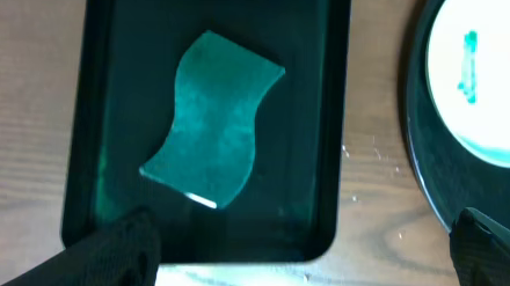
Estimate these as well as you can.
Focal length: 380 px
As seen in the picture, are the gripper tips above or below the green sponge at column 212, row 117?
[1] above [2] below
[2] below

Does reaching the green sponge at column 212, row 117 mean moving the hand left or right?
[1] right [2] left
[2] left

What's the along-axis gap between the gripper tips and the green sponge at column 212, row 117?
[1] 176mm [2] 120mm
[1] 176mm

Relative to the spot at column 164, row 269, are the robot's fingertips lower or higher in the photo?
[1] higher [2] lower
[1] higher

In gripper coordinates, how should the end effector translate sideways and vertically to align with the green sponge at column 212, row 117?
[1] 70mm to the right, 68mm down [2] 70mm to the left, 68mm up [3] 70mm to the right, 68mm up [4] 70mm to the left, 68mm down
[4] 70mm to the left, 68mm down

